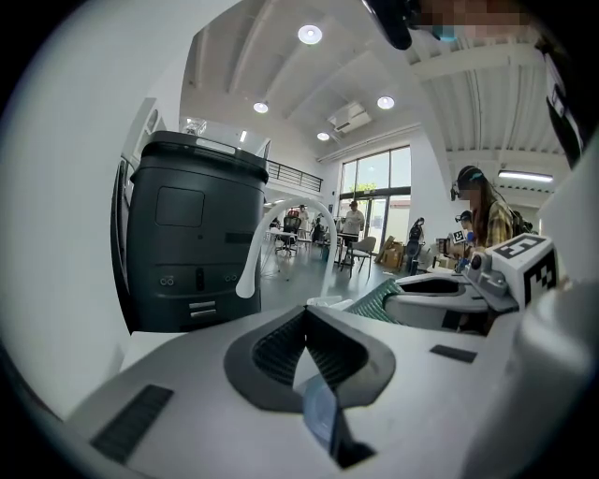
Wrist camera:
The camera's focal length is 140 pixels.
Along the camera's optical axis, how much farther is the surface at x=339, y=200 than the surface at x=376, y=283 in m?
3.72 metres.
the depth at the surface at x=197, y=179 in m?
0.40 metres.
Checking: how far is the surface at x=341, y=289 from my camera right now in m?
2.03 metres.
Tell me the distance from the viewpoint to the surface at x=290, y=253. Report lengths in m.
3.67 metres.
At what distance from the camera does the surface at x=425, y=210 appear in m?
3.04 metres.
